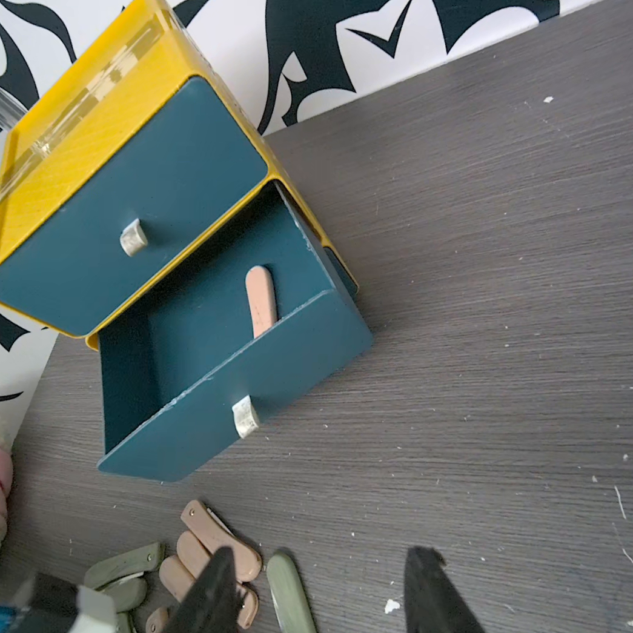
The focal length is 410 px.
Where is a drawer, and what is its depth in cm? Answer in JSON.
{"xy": [188, 168], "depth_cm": 24.4}
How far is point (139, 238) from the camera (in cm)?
24.7
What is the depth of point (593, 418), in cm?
25.9
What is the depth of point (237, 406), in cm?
26.0
